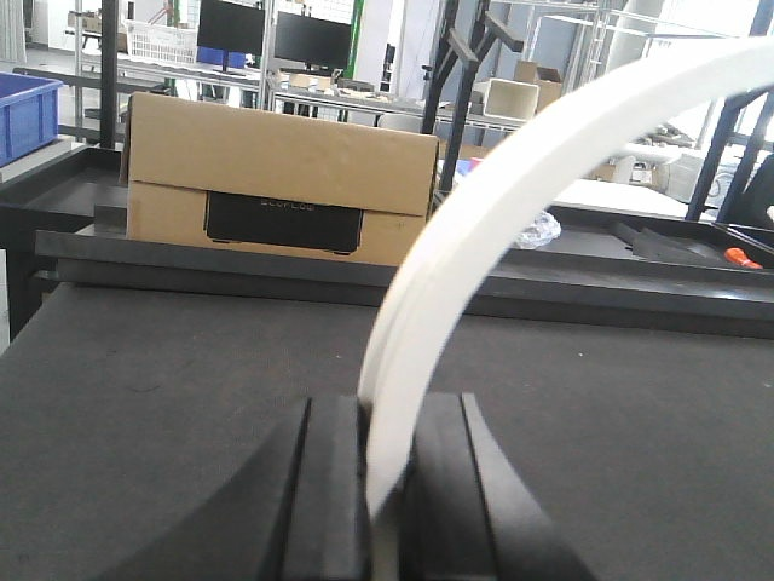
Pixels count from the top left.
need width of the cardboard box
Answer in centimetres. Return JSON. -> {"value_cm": 21.0}
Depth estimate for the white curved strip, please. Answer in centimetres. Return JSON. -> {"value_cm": 8.5}
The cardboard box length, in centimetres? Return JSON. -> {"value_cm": 45.2}
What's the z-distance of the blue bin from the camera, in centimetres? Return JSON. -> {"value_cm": 142.4}
